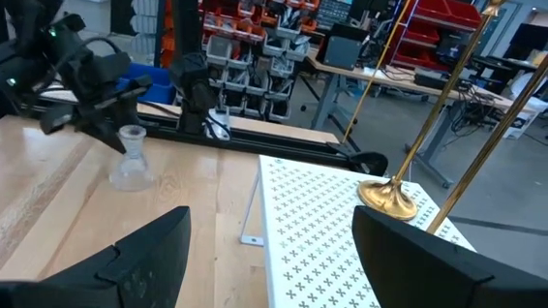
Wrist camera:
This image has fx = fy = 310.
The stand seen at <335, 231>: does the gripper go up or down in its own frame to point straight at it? down
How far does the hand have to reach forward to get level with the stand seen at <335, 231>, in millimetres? approx. 156 millimetres
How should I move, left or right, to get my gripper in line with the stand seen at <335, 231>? right
